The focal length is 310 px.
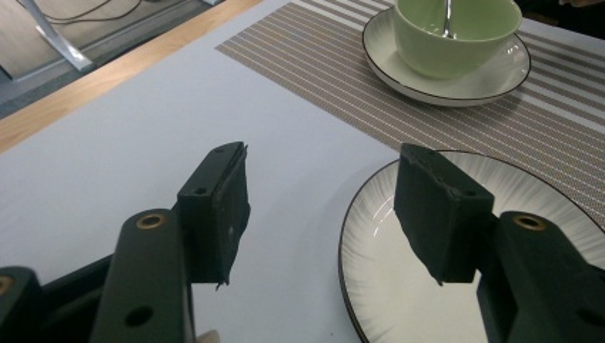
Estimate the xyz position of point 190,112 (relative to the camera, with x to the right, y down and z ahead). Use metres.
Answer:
(-0.120, -0.064, 0.332)

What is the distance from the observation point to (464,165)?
24.7 centimetres

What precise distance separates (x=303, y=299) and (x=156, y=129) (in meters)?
0.23

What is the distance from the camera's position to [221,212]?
0.262 feet

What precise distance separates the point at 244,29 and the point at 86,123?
22.9 centimetres

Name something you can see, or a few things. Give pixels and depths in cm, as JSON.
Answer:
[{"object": "brown striped placemat", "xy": [321, 65], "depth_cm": 37.5}, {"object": "empty white plate", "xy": [384, 286], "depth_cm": 21.3}]

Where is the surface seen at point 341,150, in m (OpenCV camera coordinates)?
(0.038, -0.020, 0.299)

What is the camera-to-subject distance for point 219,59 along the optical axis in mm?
384

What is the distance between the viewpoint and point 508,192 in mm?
241

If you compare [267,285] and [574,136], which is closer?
[267,285]

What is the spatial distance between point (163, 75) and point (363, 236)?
303mm

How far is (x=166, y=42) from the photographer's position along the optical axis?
441mm

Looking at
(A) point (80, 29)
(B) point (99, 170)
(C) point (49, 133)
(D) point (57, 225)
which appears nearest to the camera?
(D) point (57, 225)

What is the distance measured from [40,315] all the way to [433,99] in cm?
31.8

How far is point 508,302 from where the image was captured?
65mm

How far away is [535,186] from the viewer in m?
0.23

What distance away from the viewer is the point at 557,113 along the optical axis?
32.2cm
